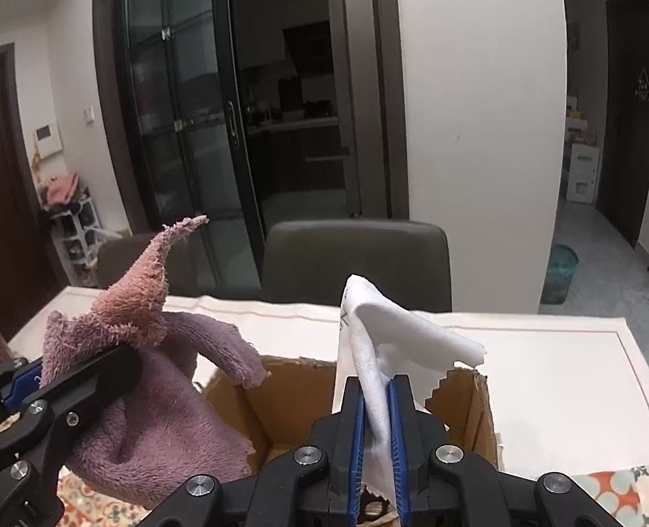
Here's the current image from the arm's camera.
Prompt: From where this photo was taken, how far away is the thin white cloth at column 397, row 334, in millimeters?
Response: Depth: 120 mm.

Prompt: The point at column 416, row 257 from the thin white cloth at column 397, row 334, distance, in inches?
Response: Roughly 20.4 in.

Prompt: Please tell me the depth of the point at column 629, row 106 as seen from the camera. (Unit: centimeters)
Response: I'd estimate 184.4 cm.

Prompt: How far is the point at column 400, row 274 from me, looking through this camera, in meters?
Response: It's roughly 0.628 m from the lens.

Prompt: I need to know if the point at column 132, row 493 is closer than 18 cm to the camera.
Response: yes

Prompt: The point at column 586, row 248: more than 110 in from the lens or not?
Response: no

